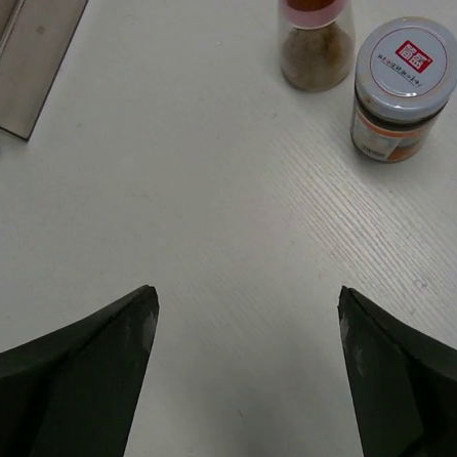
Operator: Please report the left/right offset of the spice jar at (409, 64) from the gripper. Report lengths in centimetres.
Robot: Right 9.1 centimetres.
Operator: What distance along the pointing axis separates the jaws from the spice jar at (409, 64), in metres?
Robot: 0.155 metres.
